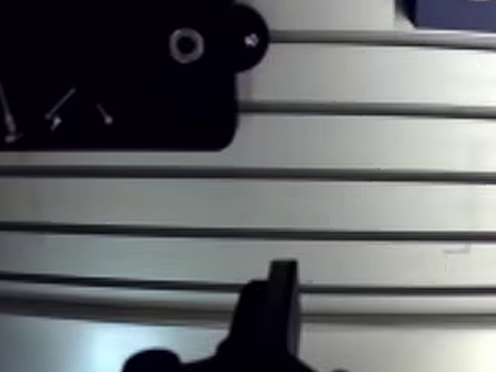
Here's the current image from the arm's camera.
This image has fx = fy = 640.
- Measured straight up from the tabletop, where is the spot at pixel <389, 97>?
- 0.0 cm
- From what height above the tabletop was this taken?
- 41.5 cm
